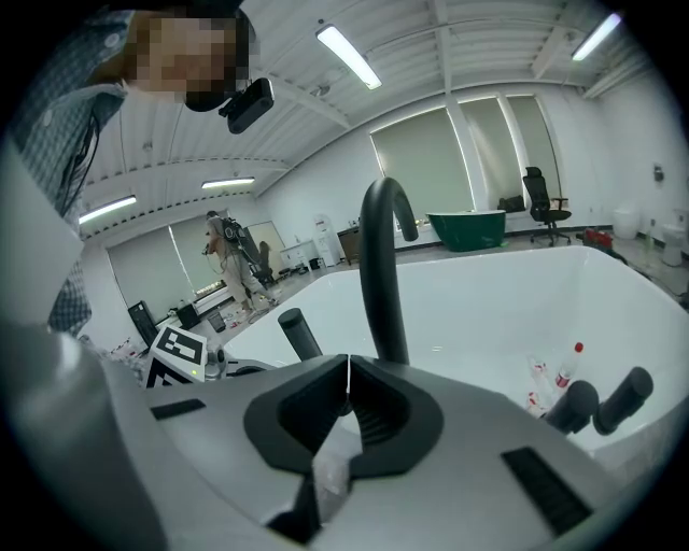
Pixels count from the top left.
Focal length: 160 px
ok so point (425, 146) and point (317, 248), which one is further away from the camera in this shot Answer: point (317, 248)
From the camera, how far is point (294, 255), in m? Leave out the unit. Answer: 4.4
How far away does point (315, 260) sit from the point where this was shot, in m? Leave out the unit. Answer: 4.4
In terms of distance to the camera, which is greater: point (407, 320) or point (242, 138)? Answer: point (242, 138)
